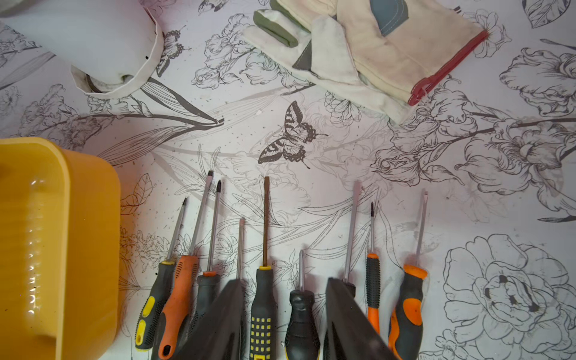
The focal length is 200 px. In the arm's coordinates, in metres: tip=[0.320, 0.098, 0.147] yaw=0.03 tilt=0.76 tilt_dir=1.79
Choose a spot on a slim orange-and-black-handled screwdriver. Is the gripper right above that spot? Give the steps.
Slim orange-and-black-handled screwdriver: at (373, 261)
Going straight down, the gripper lands at: (305, 263)
Offset right in the picture ≈ 0.069 m
Offset up in the picture ≈ 0.003 m
Picture right, in the arm's axes = (cos(yaw), sin(yaw)) = (cos(0.03), sin(0.03)) = (1.000, 0.030)
Picture up, in the arm's axes = (-sin(yaw), cos(yaw)) = (-0.030, 1.000)
Move = offset right × picture right + offset up × picture up = 0.069 × (1.000, 0.030) + 0.003 × (-0.030, 1.000) = (0.069, 0.005) m
Target = tip + move = (0.320, 0.098) + (0.069, 0.005) = (0.389, 0.103) m
Length of the move = √(0.069² + 0.005²) = 0.069 m
Lined up (within 0.02 m)? 0.069 ≥ 0.02, so no
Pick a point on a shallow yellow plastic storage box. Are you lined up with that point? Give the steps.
Shallow yellow plastic storage box: at (52, 256)
Going straight down, the gripper lands at: (305, 263)
Offset right in the picture ≈ -0.330 m
Offset up in the picture ≈ 0.000 m
Picture right, in the arm's axes = (cos(yaw), sin(yaw)) = (cos(0.03), sin(0.03)) = (1.000, 0.030)
Picture up, in the arm's axes = (-sin(yaw), cos(yaw)) = (-0.030, 1.000)
Move = offset right × picture right + offset up × picture up = -0.330 × (1.000, 0.030) + 0.000 × (-0.030, 1.000) = (-0.330, -0.010) m
Target = tip + move = (0.320, 0.098) + (-0.330, -0.010) = (-0.010, 0.088) m
Length of the move = √((-0.330)² + (-0.010)²) = 0.330 m
Lined up (within 0.02 m)? 0.330 ≥ 0.02, so no
